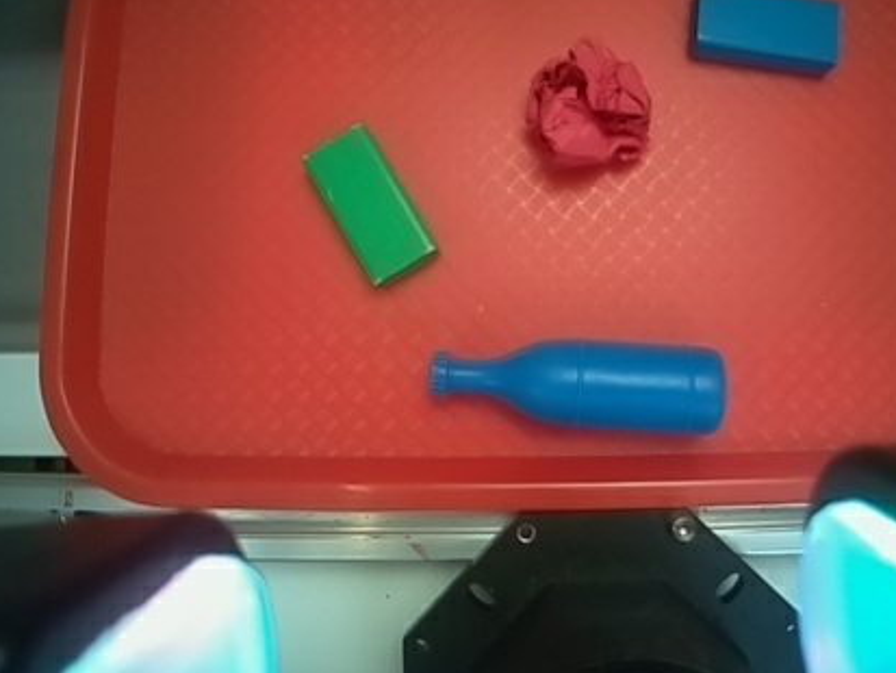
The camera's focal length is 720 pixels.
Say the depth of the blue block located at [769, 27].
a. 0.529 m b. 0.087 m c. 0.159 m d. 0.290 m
d.
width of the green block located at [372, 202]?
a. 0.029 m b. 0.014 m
a.
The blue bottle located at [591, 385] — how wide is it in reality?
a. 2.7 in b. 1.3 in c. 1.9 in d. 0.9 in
b.
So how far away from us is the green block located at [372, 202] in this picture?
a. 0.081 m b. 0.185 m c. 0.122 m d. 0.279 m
d.
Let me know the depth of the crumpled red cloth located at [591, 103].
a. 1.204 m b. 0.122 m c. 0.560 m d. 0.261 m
d.
